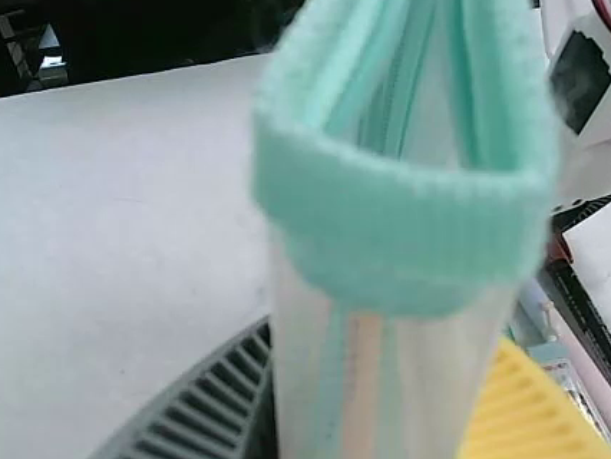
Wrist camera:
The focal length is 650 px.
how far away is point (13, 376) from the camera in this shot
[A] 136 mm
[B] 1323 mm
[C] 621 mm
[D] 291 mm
[D] 291 mm
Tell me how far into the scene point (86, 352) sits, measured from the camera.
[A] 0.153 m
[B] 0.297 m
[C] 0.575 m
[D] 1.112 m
[B] 0.297 m
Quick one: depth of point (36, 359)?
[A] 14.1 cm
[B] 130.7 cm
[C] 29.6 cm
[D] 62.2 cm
[C] 29.6 cm
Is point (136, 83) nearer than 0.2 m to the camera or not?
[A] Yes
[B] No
[B] No
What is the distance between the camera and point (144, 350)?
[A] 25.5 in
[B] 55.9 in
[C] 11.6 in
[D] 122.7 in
[C] 11.6 in
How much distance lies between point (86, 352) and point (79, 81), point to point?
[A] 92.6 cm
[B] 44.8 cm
[B] 44.8 cm
